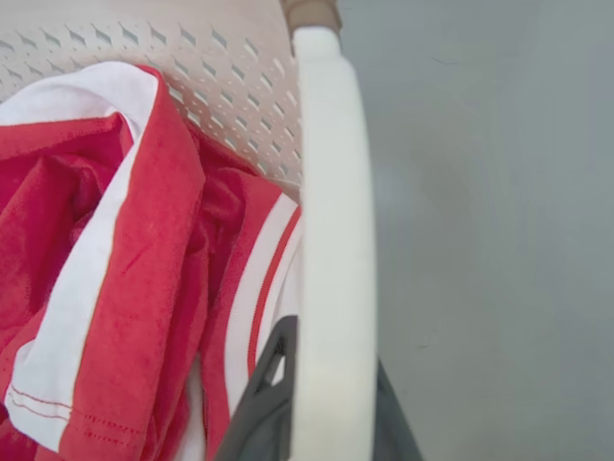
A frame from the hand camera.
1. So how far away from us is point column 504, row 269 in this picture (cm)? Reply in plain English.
The range from the camera to point column 504, row 269 is 37.1 centimetres.
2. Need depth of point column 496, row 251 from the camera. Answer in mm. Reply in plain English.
The distance from the camera to point column 496, row 251 is 378 millimetres.
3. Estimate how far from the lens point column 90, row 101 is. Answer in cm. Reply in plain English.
In camera coordinates, point column 90, row 101 has a depth of 17.5 centimetres.
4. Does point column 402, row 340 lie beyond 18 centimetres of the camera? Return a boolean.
True
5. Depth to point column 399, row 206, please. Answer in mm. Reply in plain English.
The depth of point column 399, row 206 is 409 millimetres.
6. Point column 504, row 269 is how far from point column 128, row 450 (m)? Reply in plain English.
Taking depth into account, point column 128, row 450 and point column 504, row 269 are 0.327 metres apart.
